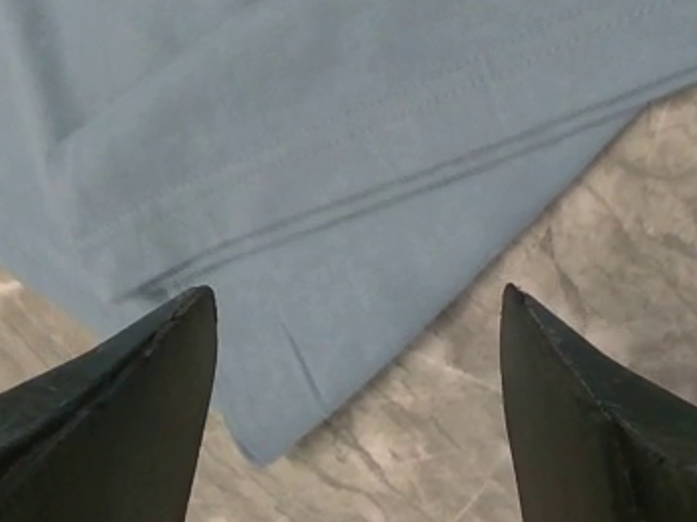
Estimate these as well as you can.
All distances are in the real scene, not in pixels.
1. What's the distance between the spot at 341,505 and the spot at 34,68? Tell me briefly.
0.182 meters
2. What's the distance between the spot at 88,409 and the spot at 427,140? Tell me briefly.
0.149 meters
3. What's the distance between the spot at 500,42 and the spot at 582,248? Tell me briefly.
0.060 meters
